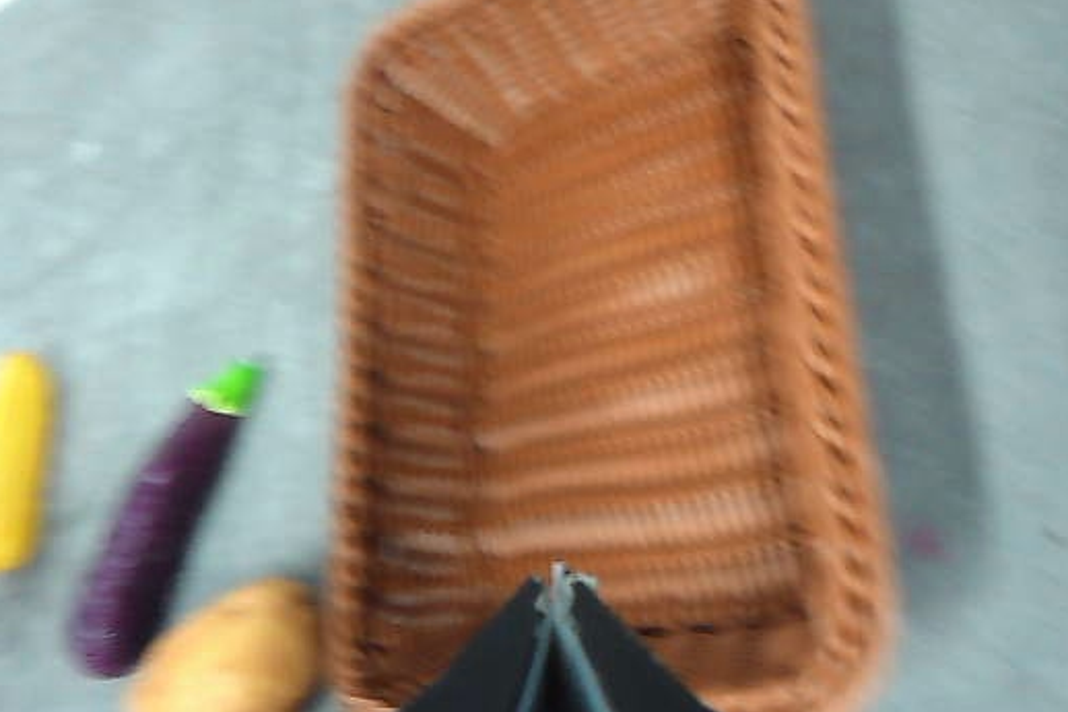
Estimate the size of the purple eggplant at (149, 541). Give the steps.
Real size ~ 15.6 cm
Opposite edges: (92, 673), (225, 370)
Apparent size = sqrt((225 - 92)**2 + (673 - 370)**2) = 331 px
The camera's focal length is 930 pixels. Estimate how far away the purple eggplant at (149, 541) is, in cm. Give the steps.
Depth = focal length * real size / apparent size = 930 * 15.6 / 331 = 43.8 cm
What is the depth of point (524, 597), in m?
0.118
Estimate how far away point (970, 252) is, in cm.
30.6
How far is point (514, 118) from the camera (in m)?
0.401
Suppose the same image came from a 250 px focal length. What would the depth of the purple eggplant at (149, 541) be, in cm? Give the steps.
Depth = focal length * real size / apparent size = 250 * 15.6 / 331 = 11.8 cm
